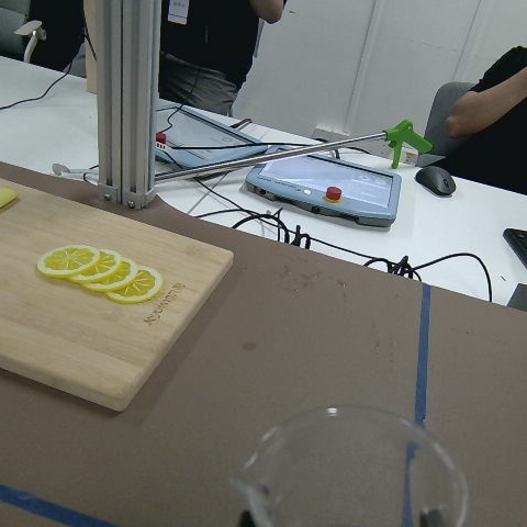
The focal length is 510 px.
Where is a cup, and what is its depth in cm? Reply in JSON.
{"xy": [342, 466], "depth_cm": 36.8}
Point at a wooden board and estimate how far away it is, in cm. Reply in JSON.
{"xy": [37, 326], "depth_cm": 43.6}
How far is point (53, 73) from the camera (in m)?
1.334
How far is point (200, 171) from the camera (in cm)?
94.5
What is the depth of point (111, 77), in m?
0.564
